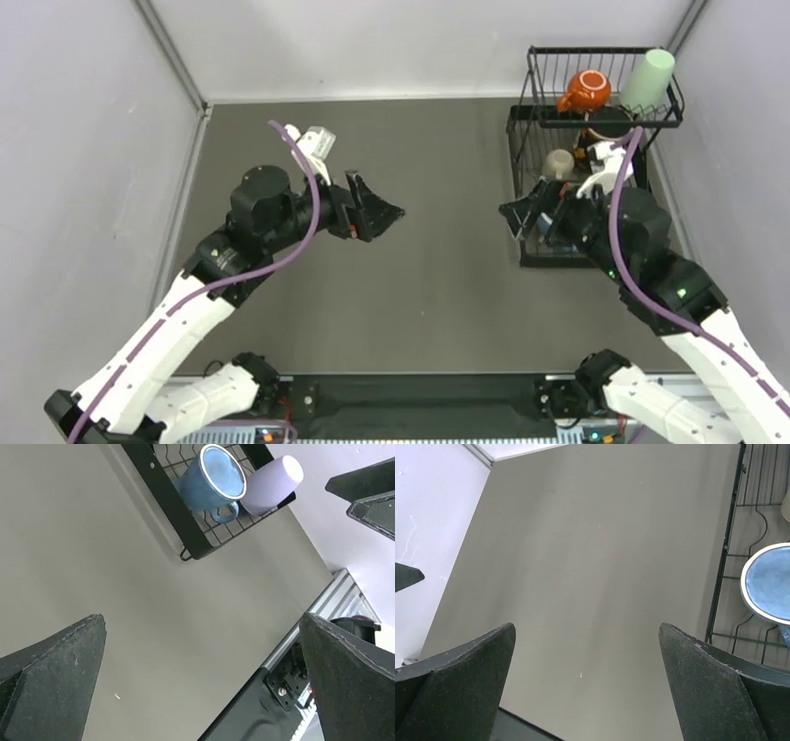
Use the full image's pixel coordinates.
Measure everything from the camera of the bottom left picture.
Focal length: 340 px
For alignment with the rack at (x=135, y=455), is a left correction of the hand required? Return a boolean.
true

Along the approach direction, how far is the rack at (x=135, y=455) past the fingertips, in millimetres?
approx. 401 millimetres

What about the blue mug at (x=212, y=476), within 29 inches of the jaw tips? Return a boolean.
true

